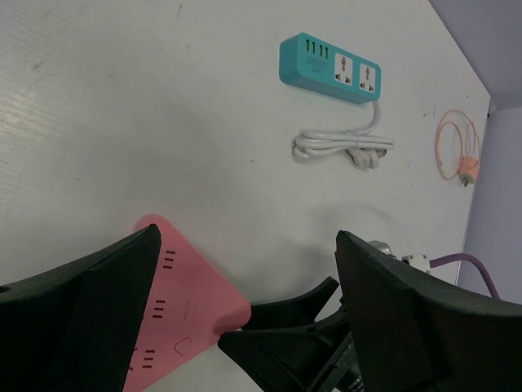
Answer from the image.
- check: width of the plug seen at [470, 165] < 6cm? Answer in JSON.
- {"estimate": true}
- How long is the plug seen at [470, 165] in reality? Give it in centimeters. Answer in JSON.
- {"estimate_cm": 6.1}
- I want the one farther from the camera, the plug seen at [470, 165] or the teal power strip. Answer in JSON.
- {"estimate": "plug"}
